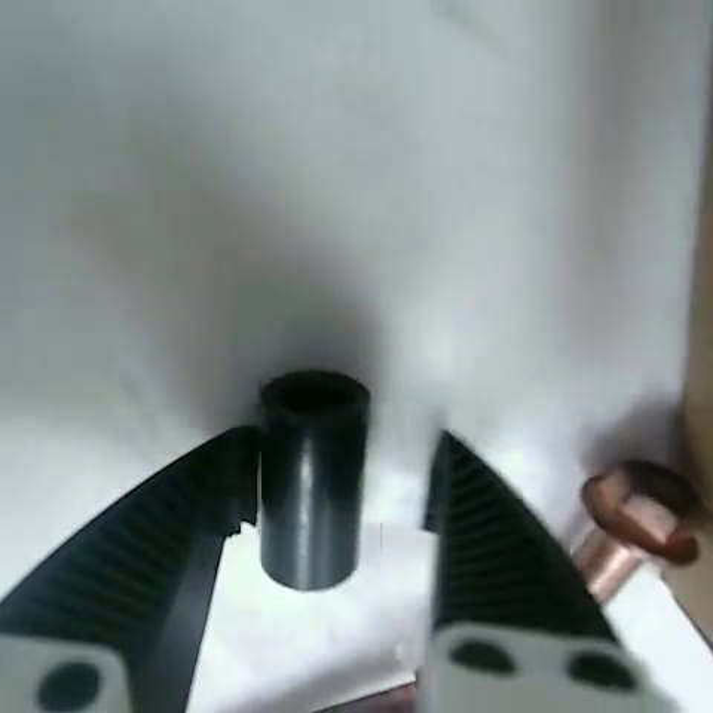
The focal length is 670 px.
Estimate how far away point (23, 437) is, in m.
0.125
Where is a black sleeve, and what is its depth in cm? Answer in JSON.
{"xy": [315, 480], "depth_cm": 11.8}
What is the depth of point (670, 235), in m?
0.109
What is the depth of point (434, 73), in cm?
9.8
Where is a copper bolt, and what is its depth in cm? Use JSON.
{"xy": [633, 529], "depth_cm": 12.8}
